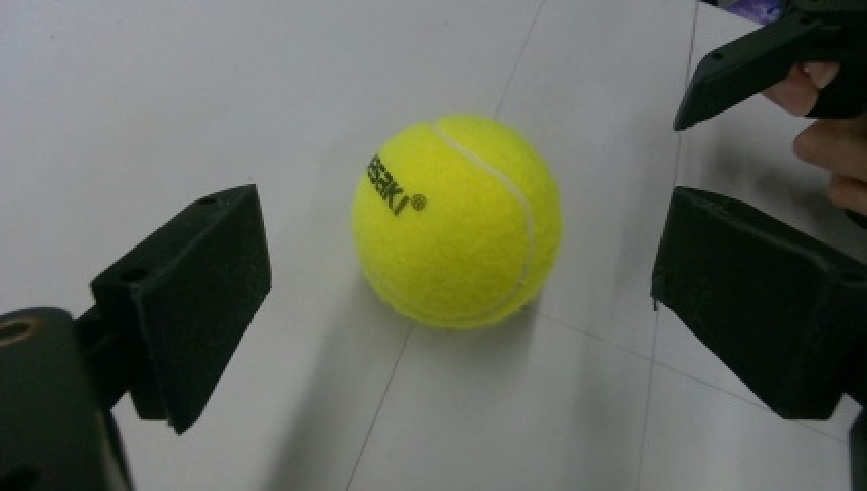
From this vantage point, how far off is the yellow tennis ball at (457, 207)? Approx. 11.4 centimeters
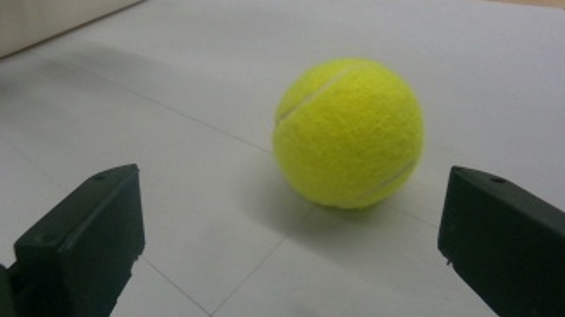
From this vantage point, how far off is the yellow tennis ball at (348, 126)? Approx. 14.2 centimeters
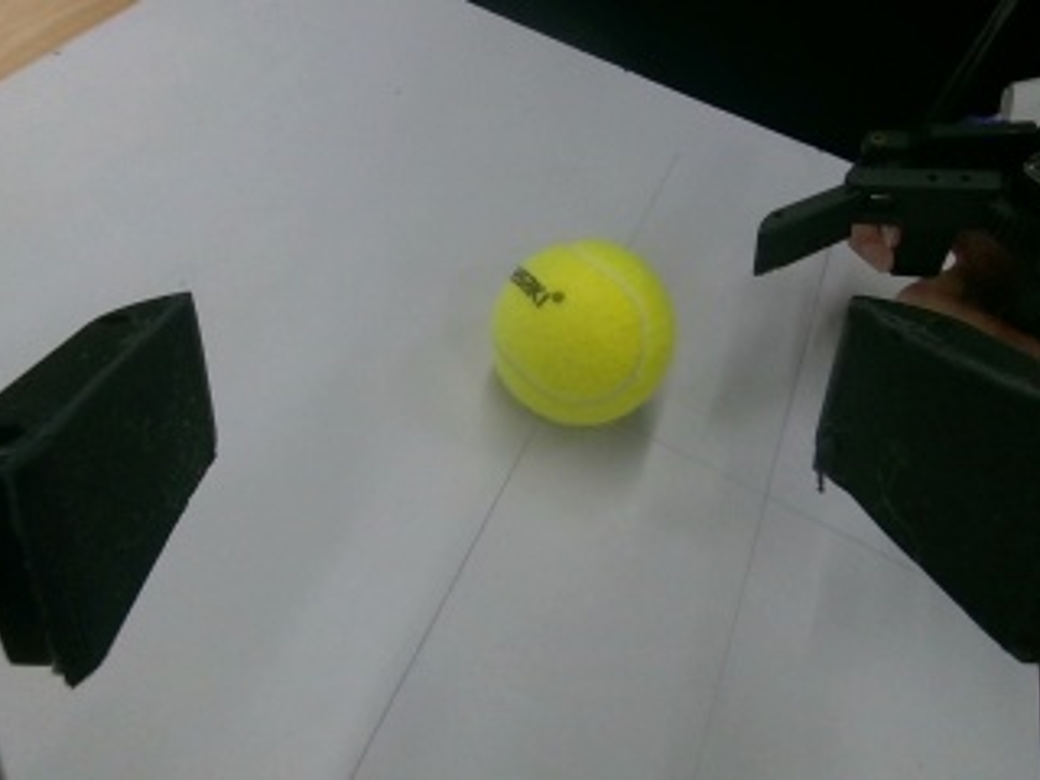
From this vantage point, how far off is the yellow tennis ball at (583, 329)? Approx. 23.1 centimeters
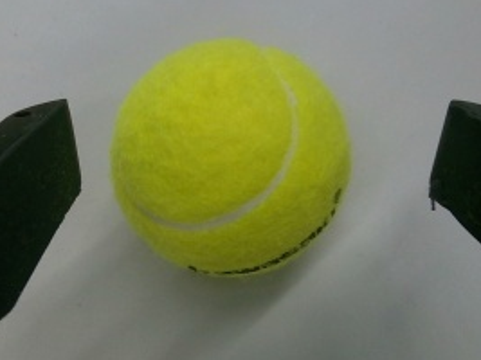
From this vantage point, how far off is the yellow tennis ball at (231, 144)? Approx. 8.1 centimeters
